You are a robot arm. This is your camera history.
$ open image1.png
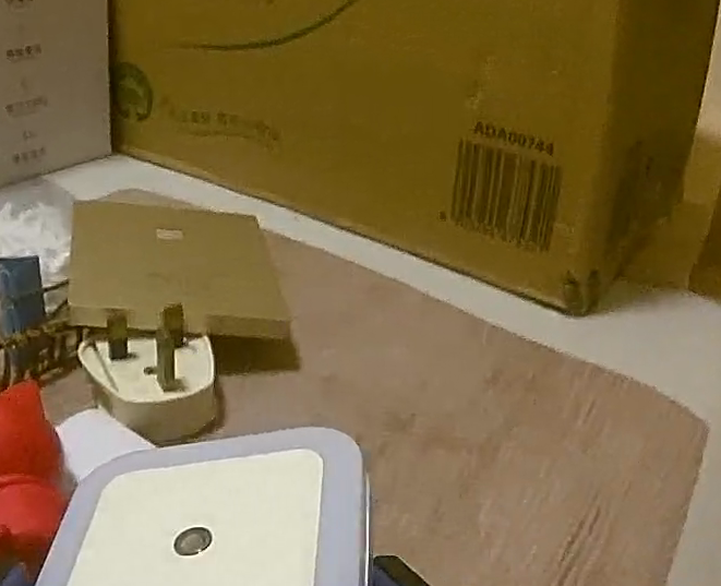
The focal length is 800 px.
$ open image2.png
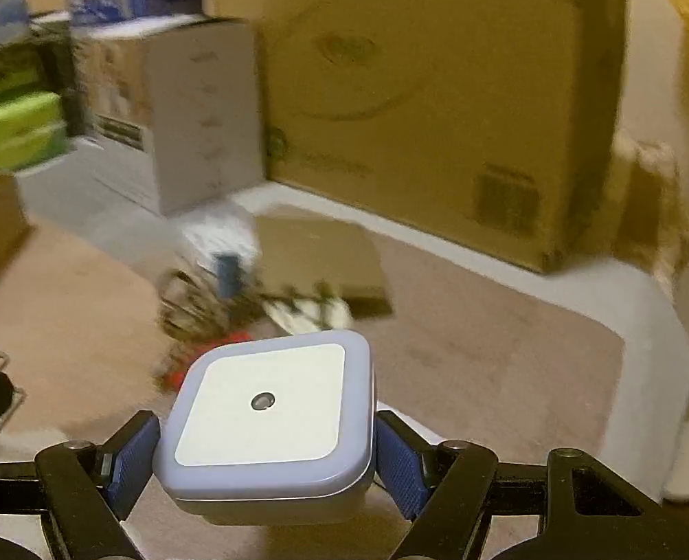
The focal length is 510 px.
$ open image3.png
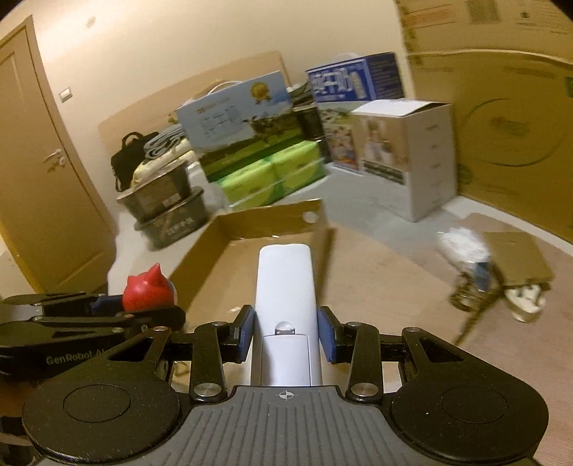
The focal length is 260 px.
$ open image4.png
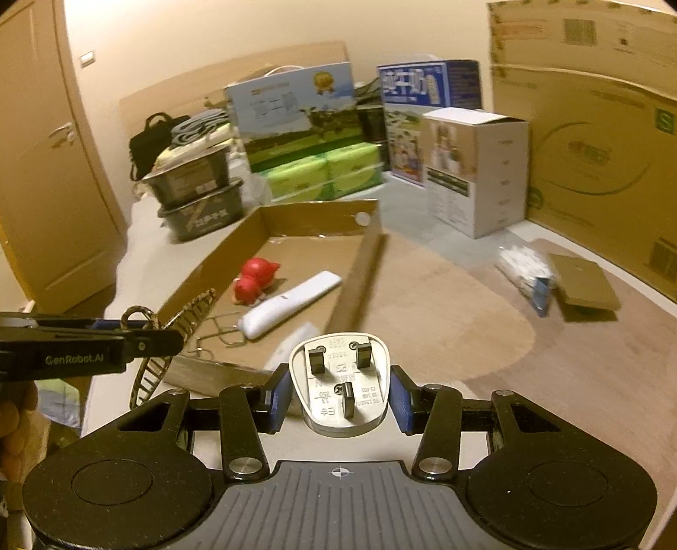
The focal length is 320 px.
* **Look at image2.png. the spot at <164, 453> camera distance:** 12 centimetres.
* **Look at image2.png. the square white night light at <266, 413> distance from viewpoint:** 13 centimetres.
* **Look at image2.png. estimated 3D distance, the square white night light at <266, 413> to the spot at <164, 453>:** 3 centimetres.
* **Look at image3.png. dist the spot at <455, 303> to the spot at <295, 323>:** 24 centimetres.
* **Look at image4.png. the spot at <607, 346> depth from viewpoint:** 26 centimetres.
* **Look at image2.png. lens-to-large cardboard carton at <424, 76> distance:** 39 centimetres.
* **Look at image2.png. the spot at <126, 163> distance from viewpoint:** 48 centimetres.
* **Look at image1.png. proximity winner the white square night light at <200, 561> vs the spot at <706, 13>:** The white square night light at <200, 561>.
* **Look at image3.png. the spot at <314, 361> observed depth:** 12 centimetres.
